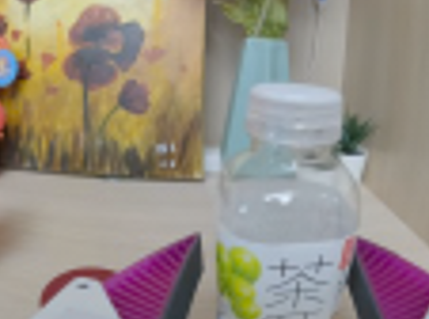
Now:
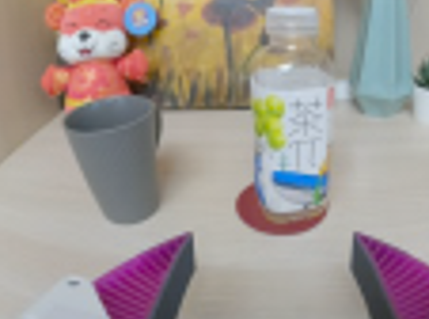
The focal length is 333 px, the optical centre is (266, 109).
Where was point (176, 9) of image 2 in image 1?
[40, 60]
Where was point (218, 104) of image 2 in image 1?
[73, 170]
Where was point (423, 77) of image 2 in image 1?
hidden
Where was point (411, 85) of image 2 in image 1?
hidden
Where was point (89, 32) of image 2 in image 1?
out of view
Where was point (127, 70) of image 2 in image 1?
out of view
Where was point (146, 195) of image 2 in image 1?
out of view
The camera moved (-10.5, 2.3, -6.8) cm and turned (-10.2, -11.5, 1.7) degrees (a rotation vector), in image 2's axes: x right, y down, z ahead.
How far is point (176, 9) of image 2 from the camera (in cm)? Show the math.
Same point in image 1: (40, 60)
Lens distortion: too large to triangulate
Estimated depth ≈ 51.1 cm
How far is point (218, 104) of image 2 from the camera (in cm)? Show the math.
Same point in image 1: (73, 170)
Lens distortion: too large to triangulate
Estimated depth ≈ 53.6 cm
